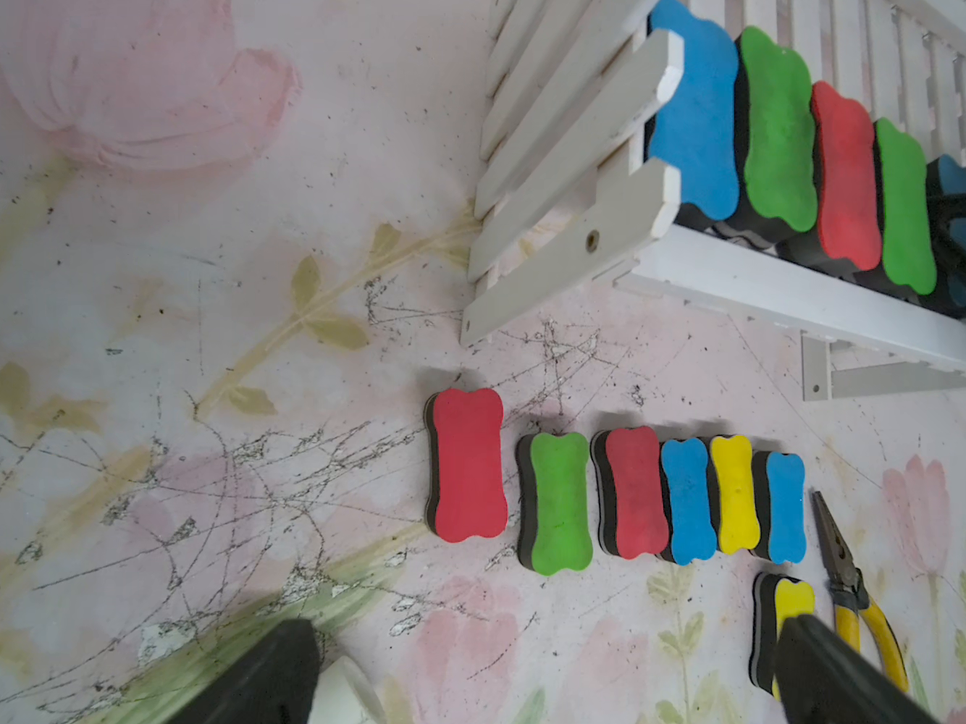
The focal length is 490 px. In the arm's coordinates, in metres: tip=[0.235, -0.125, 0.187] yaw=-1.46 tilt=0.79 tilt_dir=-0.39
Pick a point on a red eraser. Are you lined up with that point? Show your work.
Red eraser: pixel (466, 509)
Spot straight below the gripper: (399, 544)
Error right in the picture ≈ 0.028 m
Error up in the picture ≈ 0.016 m
Picture right, in the arm's axes = (cos(yaw), sin(yaw)) = (cos(-1.46), sin(-1.46)) = (0.111, -0.994)
Picture up, in the arm's axes = (-sin(yaw), cos(yaw)) = (0.994, 0.111)
Move = error right × picture right + error up × picture up = 0.028 × (0.111, -0.994) + 0.016 × (0.994, 0.111) = (0.019, -0.026) m
Target = tip + move = (0.235, -0.125) + (0.019, -0.026) = (0.254, -0.151) m
Distance to move = √(0.019² + (-0.026)²) = 0.032 m
Lined up (within 0.02 m)? 0.032 ≥ 0.02, so no
